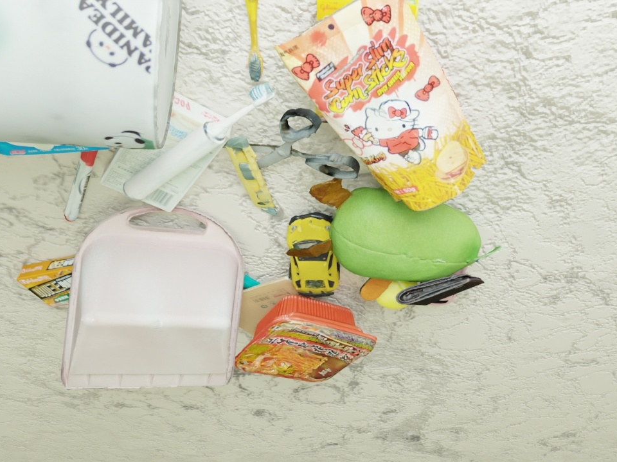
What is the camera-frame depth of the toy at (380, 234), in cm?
71.5
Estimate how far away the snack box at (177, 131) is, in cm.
64.3
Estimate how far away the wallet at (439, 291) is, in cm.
76.5
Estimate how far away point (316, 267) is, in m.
0.765
